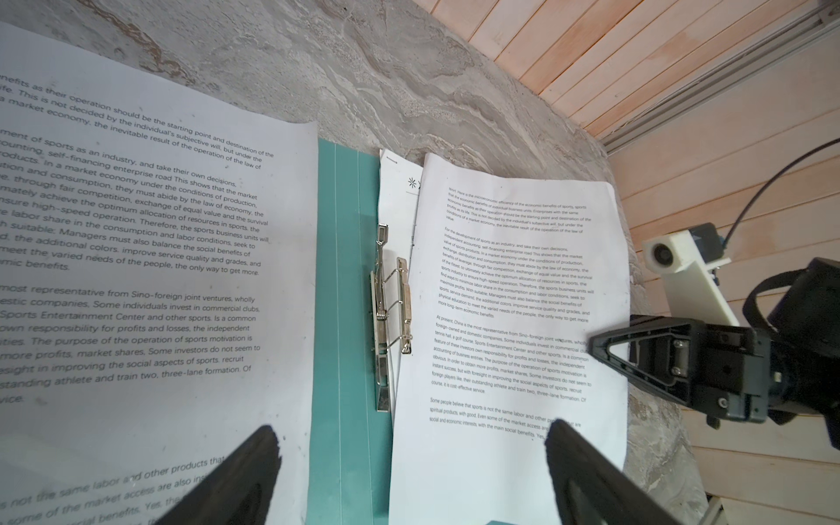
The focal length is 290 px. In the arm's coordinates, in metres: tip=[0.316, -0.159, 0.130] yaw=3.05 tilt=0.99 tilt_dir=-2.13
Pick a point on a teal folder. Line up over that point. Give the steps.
Teal folder: pixel (351, 431)
Where the gripper would land: (303, 419)
Error right in the image: about 0.033 m
Error up in the image: about -0.009 m
Image right, in the arm's axes = (cos(yaw), sin(yaw)) = (cos(3.05), sin(3.05)) = (-0.996, 0.091)
Image up, in the arm's axes = (-sin(yaw), cos(yaw)) = (-0.091, -0.996)
Move = error right * image right + error up * image up = 0.033 * (-0.996, 0.091) + (-0.009) * (-0.091, -0.996) = (-0.032, 0.012) m
Target = tip + move = (0.316, -0.159) + (-0.032, 0.012) = (0.284, -0.147) m
Length of the move = sqrt((-0.032)^2 + 0.012^2) = 0.034 m
Lined up before the move (within 0.02 m)? 0.034 >= 0.02, so no
